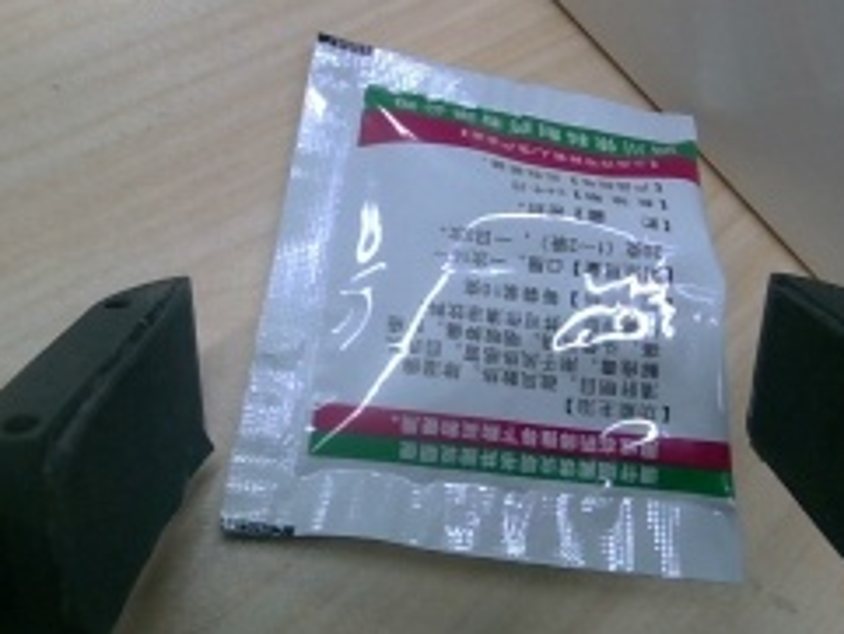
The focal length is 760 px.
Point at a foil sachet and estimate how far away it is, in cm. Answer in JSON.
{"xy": [495, 317], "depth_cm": 11.1}
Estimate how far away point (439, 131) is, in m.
0.128
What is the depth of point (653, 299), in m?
0.116
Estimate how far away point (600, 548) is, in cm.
10.5
